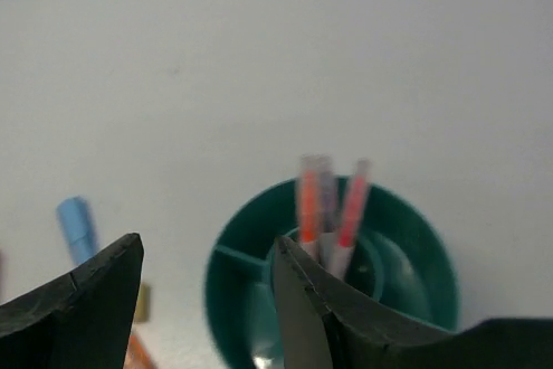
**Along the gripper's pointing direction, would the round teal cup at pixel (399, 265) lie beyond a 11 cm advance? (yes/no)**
no

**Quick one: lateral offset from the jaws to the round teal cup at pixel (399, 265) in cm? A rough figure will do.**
13 cm to the right

